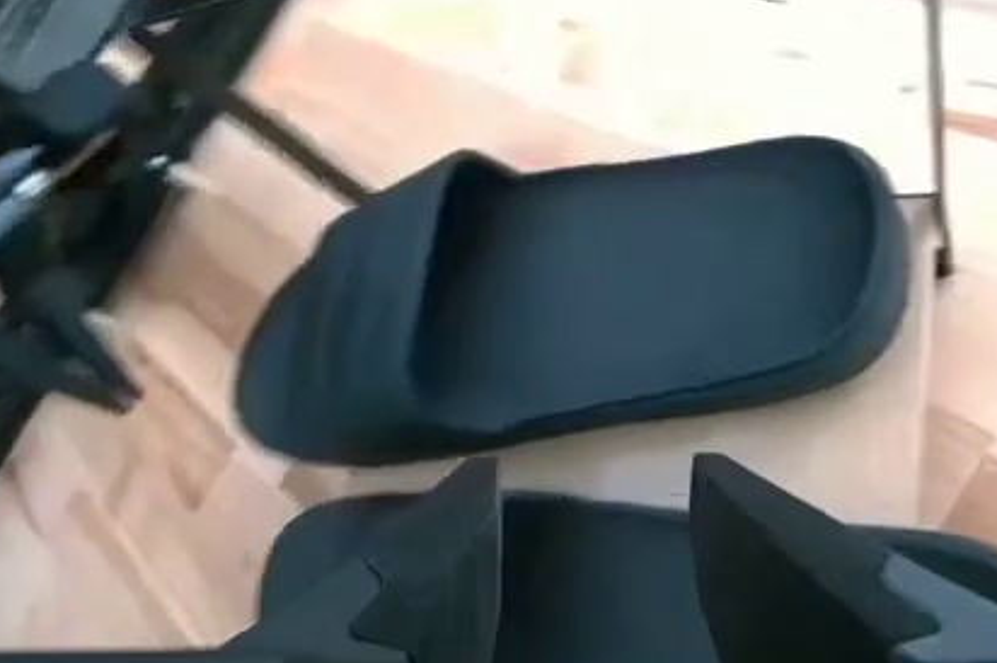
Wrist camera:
Question: How far ahead along the tool axis is the black slide at [511, 306] from the TCP in meters?
Answer: 0.148 metres forward.

Question: Say whether the arm needs to shift left or right to align with the black slide at [511, 306].
Answer: Left for the black slide at [511, 306].

